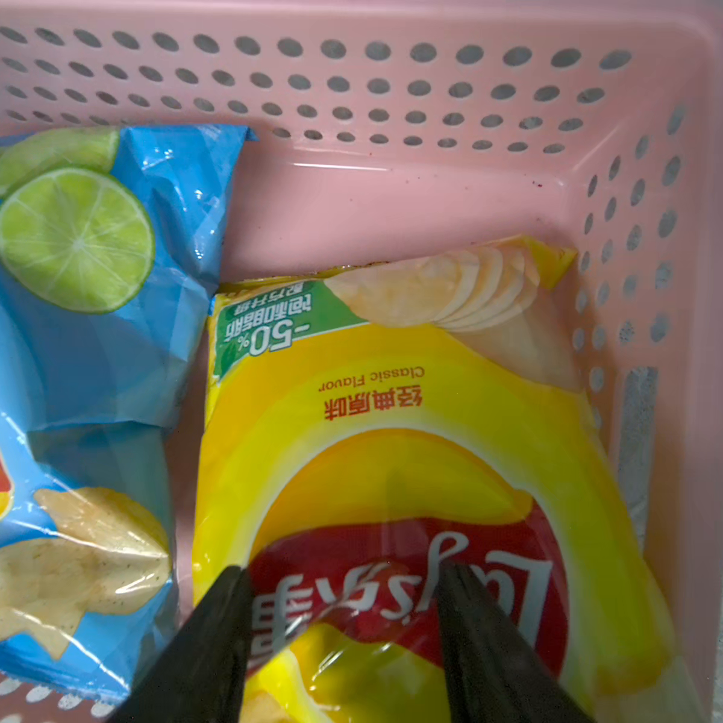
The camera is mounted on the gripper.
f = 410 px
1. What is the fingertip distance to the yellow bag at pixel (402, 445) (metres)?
I'd put it at 0.035 m.
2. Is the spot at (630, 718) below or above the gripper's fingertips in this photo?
The spot at (630, 718) appears below the gripper's fingertips in the photo.
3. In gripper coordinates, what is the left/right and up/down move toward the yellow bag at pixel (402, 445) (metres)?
The sideways and vertical offset from the gripper's axis to the yellow bag at pixel (402, 445) is 0.016 m to the right and 0.021 m up.
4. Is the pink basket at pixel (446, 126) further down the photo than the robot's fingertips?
No.
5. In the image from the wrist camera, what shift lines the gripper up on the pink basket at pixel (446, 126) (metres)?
The move is 0.042 m to the right and 0.092 m up.
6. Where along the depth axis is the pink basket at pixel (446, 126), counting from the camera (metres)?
Depth: 0.164 m.
